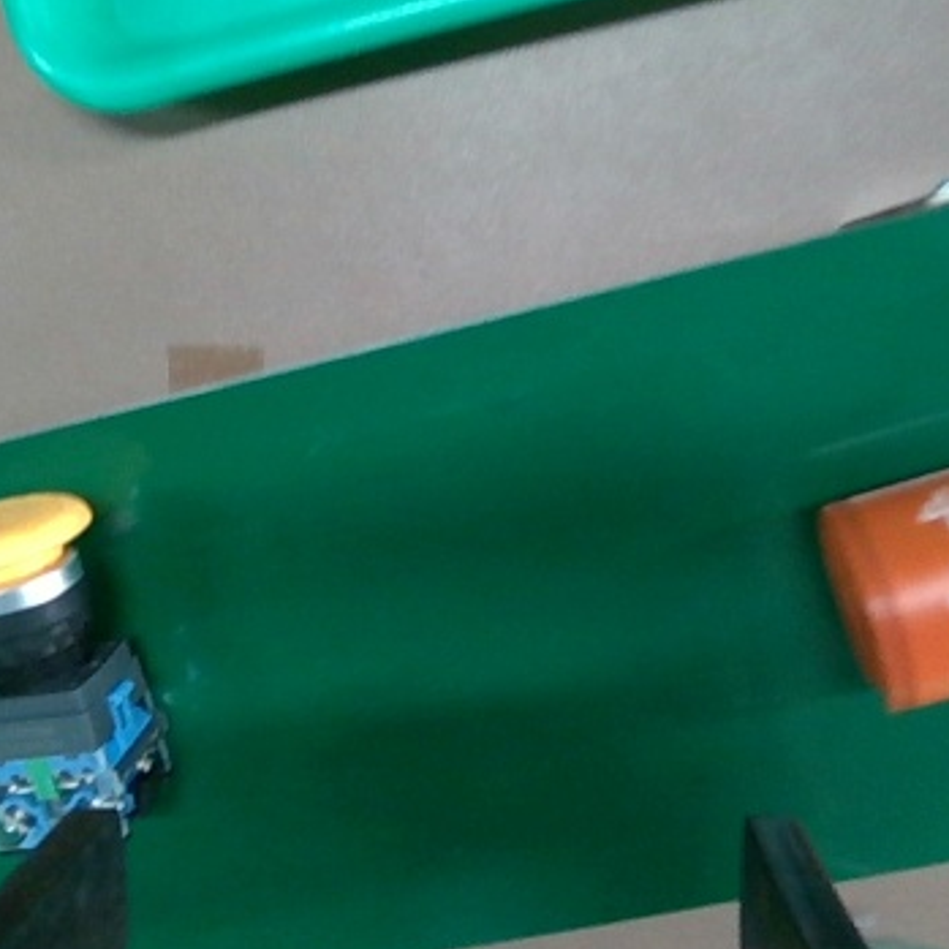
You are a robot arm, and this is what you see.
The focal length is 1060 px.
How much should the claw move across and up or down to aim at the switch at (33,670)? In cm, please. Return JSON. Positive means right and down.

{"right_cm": -9.6, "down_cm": -0.5}

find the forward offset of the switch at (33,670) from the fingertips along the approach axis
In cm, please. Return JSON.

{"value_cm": 7.3}

